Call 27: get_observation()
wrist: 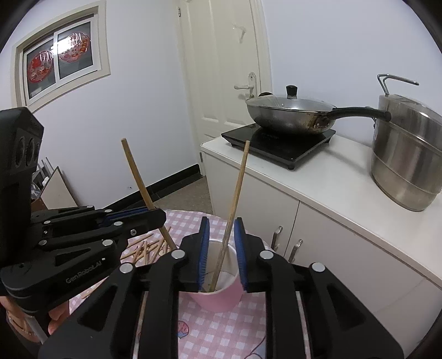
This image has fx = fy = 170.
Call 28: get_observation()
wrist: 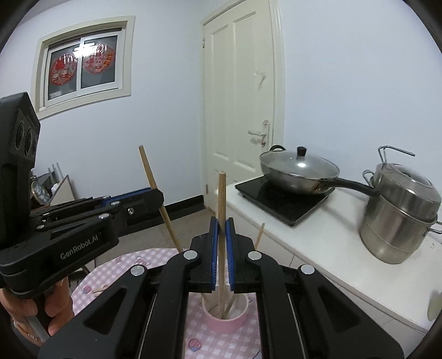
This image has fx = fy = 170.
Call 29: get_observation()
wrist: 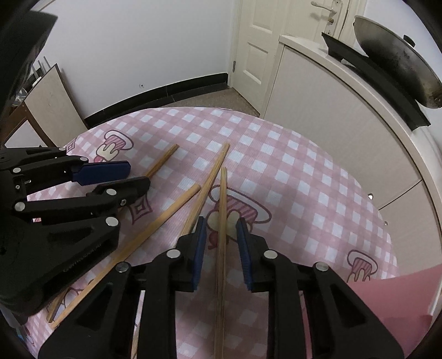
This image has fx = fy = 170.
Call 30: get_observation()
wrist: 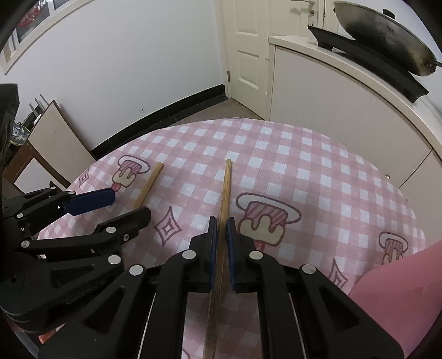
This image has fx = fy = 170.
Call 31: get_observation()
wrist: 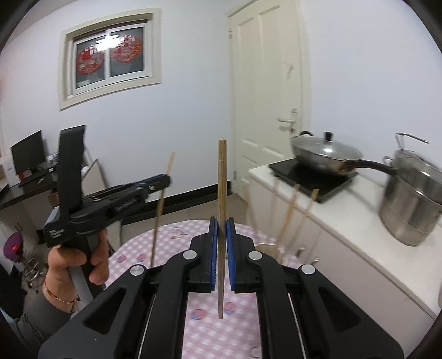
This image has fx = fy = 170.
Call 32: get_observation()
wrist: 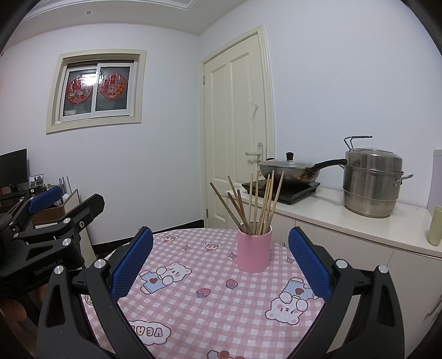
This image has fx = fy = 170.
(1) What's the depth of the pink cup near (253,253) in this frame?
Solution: 0.352 m.
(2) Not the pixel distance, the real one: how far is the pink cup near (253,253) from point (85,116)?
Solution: 1.846 m.
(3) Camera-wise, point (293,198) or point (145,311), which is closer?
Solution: Point (145,311).
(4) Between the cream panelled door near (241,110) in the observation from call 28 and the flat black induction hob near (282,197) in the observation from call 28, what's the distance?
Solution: 0.814 m.
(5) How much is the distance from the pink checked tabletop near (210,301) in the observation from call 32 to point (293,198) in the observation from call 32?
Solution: 0.498 m.
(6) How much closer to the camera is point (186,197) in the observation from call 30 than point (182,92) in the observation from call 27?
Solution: 1.329 m.
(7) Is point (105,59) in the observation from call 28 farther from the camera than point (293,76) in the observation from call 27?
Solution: Yes.
